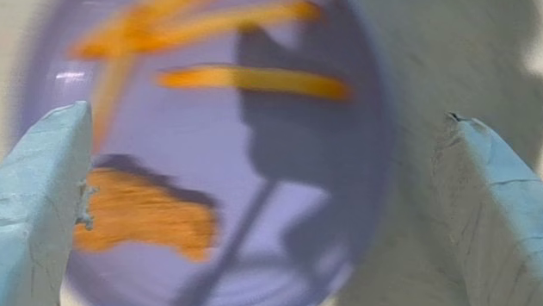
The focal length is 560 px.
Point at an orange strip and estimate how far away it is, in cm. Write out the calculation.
Position in the image: (215, 76)
Edges: (159, 73), (349, 87)
Span in the image = sqrt((349 - 159)^2 + (87 - 73)^2) = 191 px
True span: about 10.2 cm
Distance = focal length * true span / span in the image = 560 * 10.2 / 191 = 29.9 cm
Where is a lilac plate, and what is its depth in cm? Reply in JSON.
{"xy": [280, 158], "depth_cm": 27.8}
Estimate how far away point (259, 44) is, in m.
0.281
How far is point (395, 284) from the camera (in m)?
0.256
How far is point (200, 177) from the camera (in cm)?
29.4
